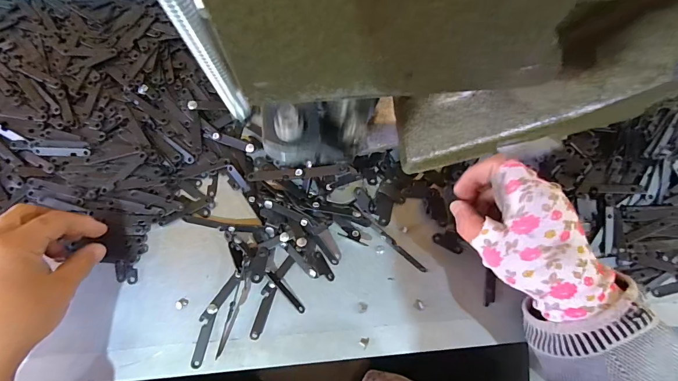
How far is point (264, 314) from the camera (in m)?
0.311
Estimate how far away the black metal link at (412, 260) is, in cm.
32.8
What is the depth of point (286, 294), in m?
0.315
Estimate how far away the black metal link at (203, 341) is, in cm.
30.8
